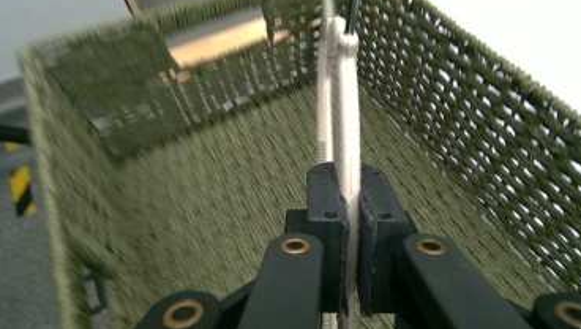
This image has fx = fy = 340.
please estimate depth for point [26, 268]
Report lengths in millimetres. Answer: It's 907 mm away.
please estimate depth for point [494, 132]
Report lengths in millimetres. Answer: It's 222 mm away.
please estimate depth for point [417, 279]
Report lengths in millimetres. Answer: It's 63 mm away.
